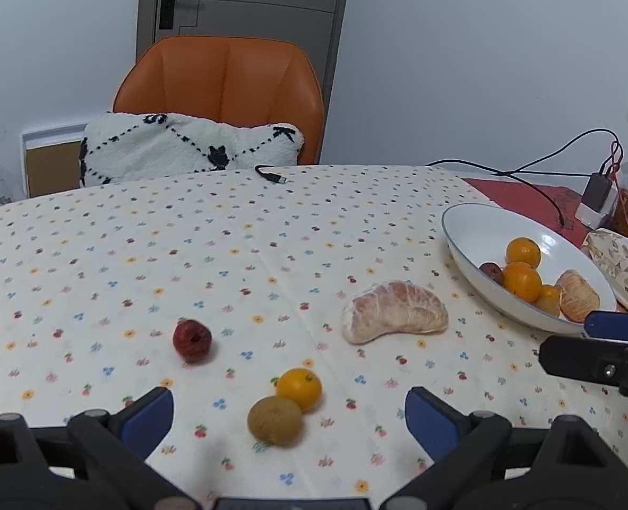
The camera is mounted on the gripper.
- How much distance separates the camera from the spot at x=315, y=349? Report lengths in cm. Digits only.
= 25.6
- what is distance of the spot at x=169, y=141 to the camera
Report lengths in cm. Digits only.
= 74.9
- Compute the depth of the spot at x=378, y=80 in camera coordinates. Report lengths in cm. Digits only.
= 148.7
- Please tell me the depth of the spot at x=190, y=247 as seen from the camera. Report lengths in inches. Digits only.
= 13.2
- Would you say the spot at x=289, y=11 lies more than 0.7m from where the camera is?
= yes
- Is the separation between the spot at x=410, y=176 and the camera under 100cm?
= yes
